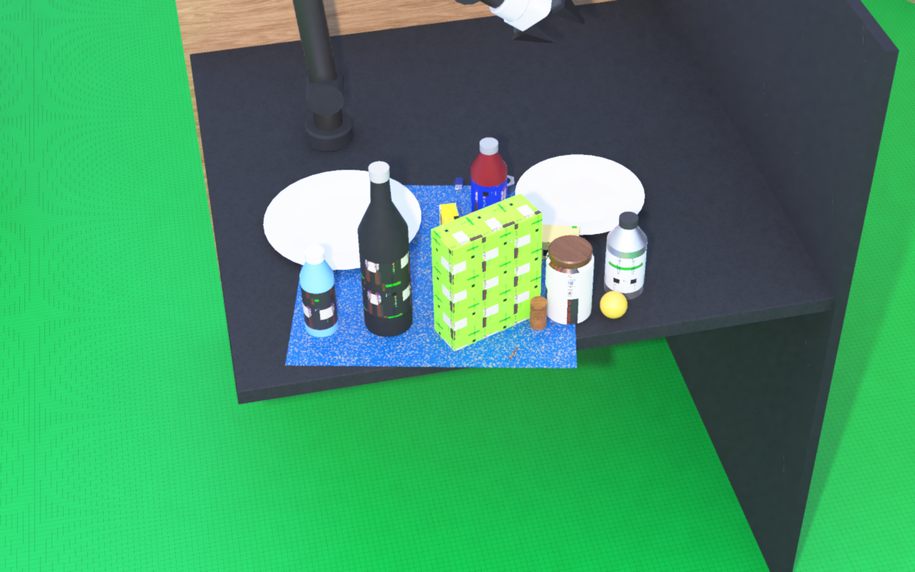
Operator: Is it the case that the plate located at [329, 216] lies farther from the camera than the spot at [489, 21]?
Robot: no
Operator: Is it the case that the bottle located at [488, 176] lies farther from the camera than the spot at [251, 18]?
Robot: no
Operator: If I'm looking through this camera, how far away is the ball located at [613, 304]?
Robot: approximately 2.38 m
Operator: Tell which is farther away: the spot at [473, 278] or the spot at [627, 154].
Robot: the spot at [627, 154]
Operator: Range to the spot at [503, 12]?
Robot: approximately 2.57 m
